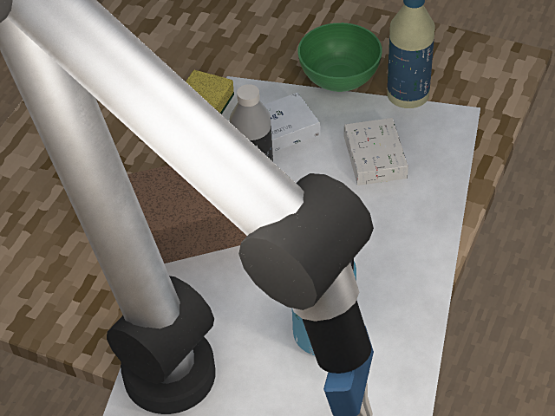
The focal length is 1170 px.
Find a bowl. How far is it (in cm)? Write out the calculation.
Pixel: (340, 55)
Edges: (298, 57), (381, 57)
Size in pixels = 381 - 298 = 83 px
Physical size ~ 12.5 cm
Depth = focal length * physical size / size in pixels = 1170 * 12.5 / 83 = 176.2 cm
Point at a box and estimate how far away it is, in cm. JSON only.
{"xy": [291, 121], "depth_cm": 171.1}
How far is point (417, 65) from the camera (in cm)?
169.4
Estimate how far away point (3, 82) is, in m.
3.077
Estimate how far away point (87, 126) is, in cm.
116.1
